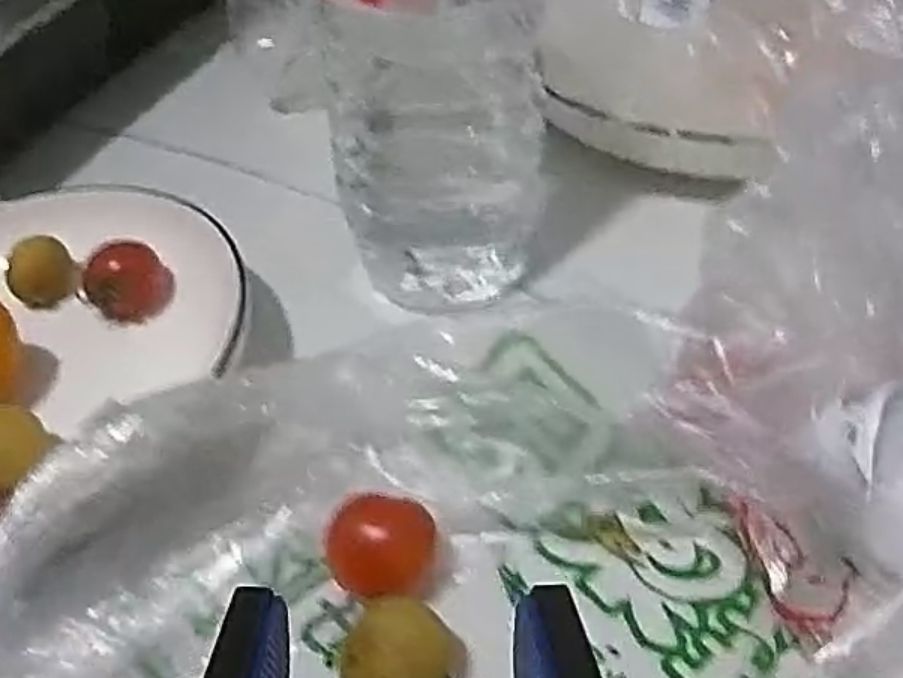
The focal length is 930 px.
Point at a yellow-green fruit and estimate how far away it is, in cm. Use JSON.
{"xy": [401, 653], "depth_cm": 19.5}
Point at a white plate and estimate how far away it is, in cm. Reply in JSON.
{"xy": [188, 245], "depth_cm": 31.3}
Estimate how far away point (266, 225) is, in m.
0.363
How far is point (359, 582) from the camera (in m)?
0.219
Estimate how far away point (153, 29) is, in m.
0.500
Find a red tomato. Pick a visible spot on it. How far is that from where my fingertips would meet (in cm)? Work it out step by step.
Where the fingertips would meet: at (405, 623), depth ≈ 12.9 cm
Red tomato: at (378, 540), depth ≈ 21.8 cm
Forward = object depth - fingertip depth = 21.8 - 12.9 = 8.9 cm
Right of the fingertips ≈ -0.6 cm
Down from the fingertips ≈ 0.4 cm
Straight-line distance = sqrt(forward^2 + right^2 + down^2) = sqrt(8.9^2 + (-0.6)^2 + 0.4^2) = 8.9 cm
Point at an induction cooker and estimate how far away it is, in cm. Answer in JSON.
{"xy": [6, 81], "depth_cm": 37.9}
